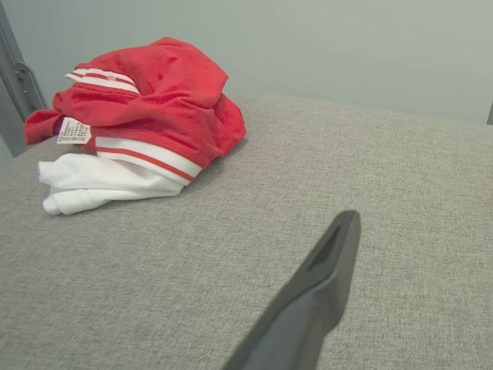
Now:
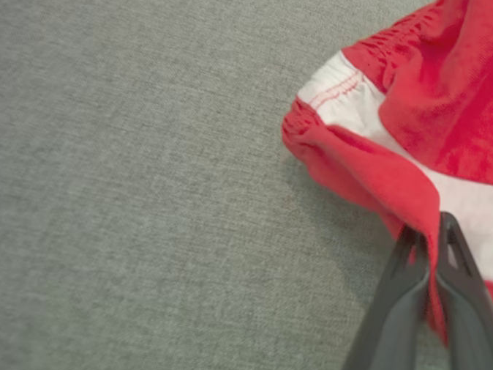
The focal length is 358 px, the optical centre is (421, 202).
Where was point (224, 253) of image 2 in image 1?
out of view
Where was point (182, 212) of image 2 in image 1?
out of view
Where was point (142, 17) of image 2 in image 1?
[275, 233]
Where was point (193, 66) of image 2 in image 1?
hidden
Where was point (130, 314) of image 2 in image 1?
out of view
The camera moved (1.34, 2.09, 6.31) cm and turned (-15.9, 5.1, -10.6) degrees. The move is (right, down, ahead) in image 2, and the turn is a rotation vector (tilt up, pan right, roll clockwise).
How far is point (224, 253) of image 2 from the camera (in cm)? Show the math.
Match in image 1: out of view, so can't triangulate
Estimated depth ≈ 11.7 cm
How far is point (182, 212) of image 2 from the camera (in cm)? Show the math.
Match in image 1: out of view, so can't triangulate
Estimated depth ≈ 11.9 cm
